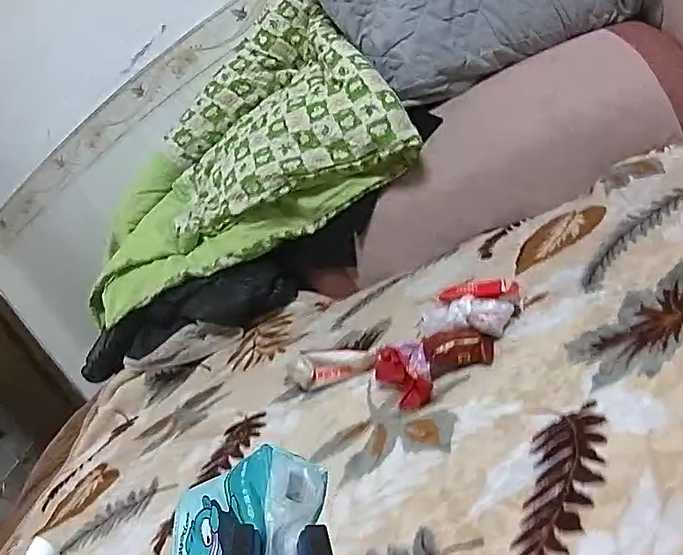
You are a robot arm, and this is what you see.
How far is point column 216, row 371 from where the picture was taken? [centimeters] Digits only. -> 85
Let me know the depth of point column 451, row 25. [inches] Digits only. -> 34
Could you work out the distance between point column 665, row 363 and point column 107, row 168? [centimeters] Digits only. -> 125
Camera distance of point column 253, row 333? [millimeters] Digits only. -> 895
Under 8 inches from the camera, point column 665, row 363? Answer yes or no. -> no
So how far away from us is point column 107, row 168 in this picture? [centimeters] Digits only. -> 125
